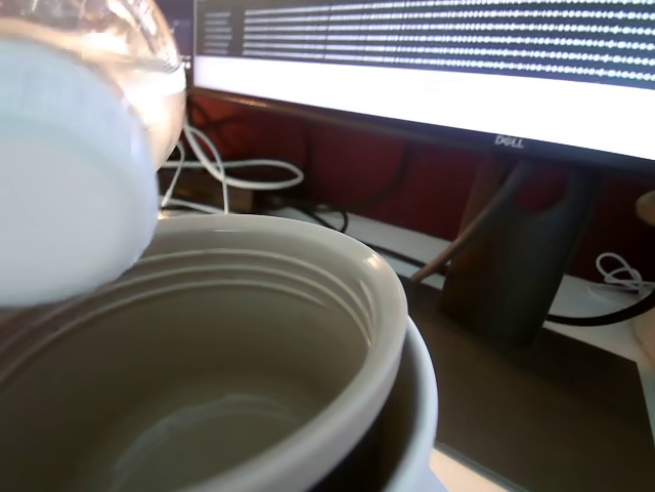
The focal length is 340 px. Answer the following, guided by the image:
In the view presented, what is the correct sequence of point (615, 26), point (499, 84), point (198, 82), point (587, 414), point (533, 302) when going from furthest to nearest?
point (198, 82)
point (533, 302)
point (587, 414)
point (499, 84)
point (615, 26)

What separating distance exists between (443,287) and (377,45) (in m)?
0.186

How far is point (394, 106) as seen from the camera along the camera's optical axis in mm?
203

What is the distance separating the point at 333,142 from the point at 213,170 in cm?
18.5

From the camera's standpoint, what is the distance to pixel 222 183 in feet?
1.418

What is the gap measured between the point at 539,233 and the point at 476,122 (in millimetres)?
100

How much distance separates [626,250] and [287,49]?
41.2 centimetres

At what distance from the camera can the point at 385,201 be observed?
50.8 cm

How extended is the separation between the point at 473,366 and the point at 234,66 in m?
0.297

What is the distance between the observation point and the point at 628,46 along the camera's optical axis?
0.436ft

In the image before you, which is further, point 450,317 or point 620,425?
point 450,317

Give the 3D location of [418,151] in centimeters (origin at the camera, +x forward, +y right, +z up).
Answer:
(46.0, 11.7, 14.2)

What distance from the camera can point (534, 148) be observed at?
16.3 centimetres

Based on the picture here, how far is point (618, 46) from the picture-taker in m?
0.135

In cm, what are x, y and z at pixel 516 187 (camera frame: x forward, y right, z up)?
(18.8, 10.2, 3.9)

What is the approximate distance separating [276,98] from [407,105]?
11.1 cm

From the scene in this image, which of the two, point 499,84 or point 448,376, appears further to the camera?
point 448,376

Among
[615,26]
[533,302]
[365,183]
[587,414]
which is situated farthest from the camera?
[365,183]

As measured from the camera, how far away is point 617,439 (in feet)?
0.622

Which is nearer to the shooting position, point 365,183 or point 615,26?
point 615,26

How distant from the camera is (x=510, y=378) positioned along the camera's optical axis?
228 millimetres

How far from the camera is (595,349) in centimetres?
26.6

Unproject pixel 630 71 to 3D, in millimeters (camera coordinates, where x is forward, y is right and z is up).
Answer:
(134, 121, 75)
